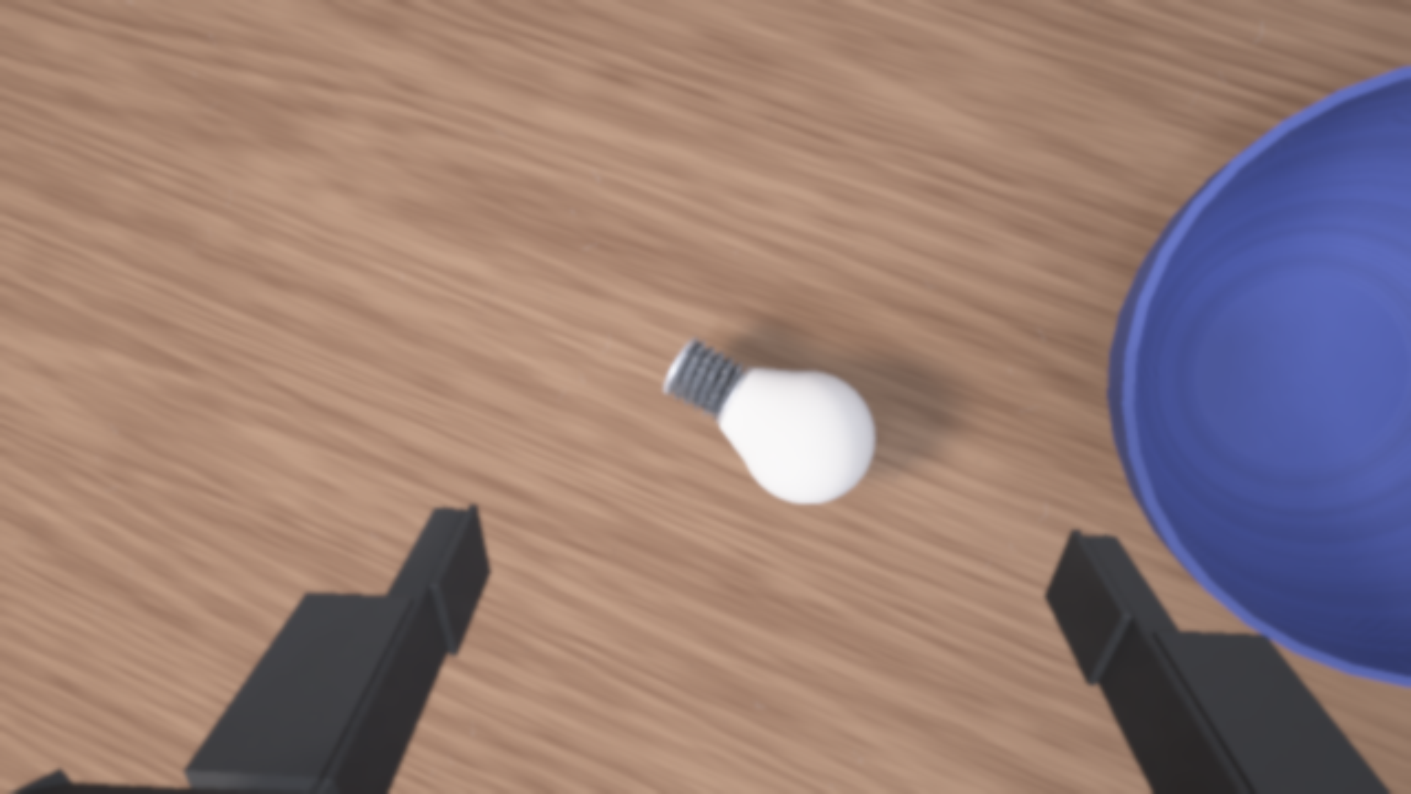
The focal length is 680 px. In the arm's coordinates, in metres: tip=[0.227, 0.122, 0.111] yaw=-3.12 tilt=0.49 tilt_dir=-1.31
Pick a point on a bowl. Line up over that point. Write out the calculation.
Bowl: at (1286, 382)
Where the gripper would land: (787, 452)
Offset right in the image ≈ 0.180 m
Offset up in the image ≈ 0.030 m
Image right, in the arm's axes = (cos(yaw), sin(yaw)) = (cos(-3.12), sin(-3.12)) = (-1.000, -0.022)
Image up, in the arm's axes = (-sin(yaw), cos(yaw)) = (0.022, -1.000)
Move = offset right × image right + offset up × image up = 0.180 × (-1.000, -0.022) + 0.030 × (0.022, -1.000) = (-0.179, -0.034) m
New position = tip + move = (0.227, 0.122) + (-0.179, -0.034) = (0.048, 0.088) m
Distance to move = √((-0.179)² + (-0.034)²) = 0.182 m
Lined up to begin with (within 0.02 m)? 0.182 ≥ 0.02, so no
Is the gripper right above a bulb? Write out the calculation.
Bulb: at (781, 422)
Where the gripper would land: (787, 452)
Offset right in the image ≈ -0.003 m
Offset up in the image ≈ 0.011 m
Image right, in the arm's axes = (cos(yaw), sin(yaw)) = (cos(-3.12), sin(-3.12)) = (-1.000, -0.022)
Image up, in the arm's axes = (-sin(yaw), cos(yaw)) = (0.022, -1.000)
Move = offset right × image right + offset up × image up = -0.003 × (-1.000, -0.022) + 0.011 × (0.022, -1.000) = (0.003, -0.011) m
New position = tip + move = (0.227, 0.122) + (0.003, -0.011) = (0.230, 0.111) m
Distance to move = √(0.003² + (-0.011)²) = 0.011 m
Lined up (within 0.02 m)? 0.011 < 0.02, so yes
